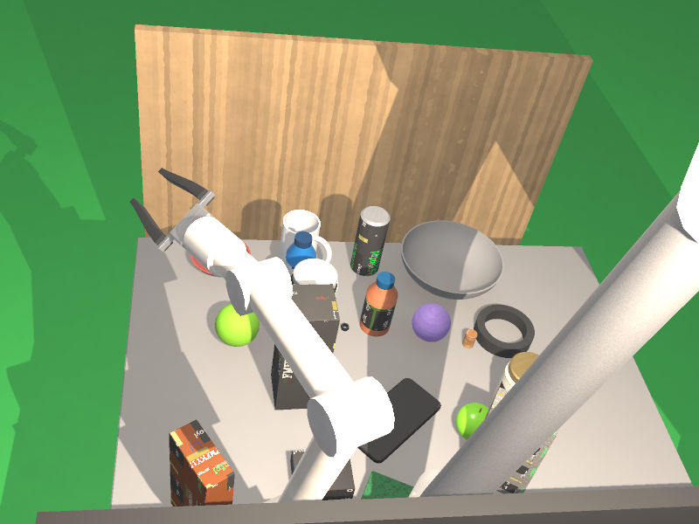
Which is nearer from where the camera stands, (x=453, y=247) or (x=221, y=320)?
(x=221, y=320)

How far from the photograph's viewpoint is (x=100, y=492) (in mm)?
1741

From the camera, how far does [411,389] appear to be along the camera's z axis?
4.227ft

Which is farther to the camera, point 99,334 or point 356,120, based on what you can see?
point 99,334

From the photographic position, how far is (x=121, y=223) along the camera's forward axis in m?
2.350

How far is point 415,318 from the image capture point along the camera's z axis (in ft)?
4.433

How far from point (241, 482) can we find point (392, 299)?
1.262 feet

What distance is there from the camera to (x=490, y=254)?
4.948ft

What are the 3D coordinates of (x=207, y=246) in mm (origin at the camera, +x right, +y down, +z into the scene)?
(-169, -18, 943)

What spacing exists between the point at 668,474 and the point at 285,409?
614 millimetres

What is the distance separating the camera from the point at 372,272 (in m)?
1.463

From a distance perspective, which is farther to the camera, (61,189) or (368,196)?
(61,189)

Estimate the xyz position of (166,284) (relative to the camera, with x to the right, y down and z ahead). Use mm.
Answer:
(-321, 39, 1388)

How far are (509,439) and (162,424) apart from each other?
0.618 metres

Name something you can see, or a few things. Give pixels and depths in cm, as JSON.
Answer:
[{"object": "phone", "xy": [407, 420], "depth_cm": 124.5}, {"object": "can", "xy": [370, 240], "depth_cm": 140.3}, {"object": "bowl", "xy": [452, 259], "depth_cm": 153.0}]

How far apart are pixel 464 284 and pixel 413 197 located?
1.268ft

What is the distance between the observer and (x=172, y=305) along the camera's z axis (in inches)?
53.37

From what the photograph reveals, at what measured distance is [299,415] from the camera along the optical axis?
123.3 centimetres
